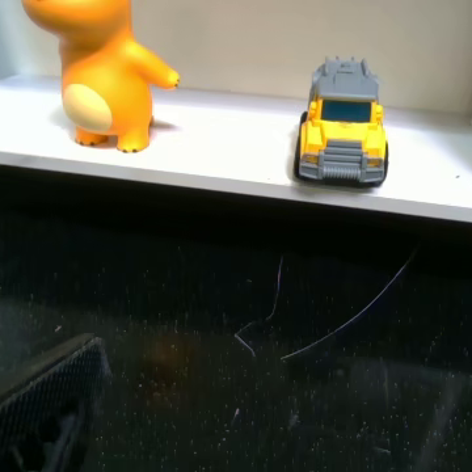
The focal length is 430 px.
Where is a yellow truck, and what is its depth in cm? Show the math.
Location: (341, 152)
Edges: (302, 117), (382, 125)
Size in pixels = √((382 − 302)² + (125 − 117)²) = 80 px
Actual size ≈ 5.3 cm
Depth = focal length × actual size / size in pixels = 430 × 5.3 / 80 = 28.5 cm
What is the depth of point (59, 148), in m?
0.334
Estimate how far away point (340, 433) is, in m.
0.248
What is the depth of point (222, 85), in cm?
46.8
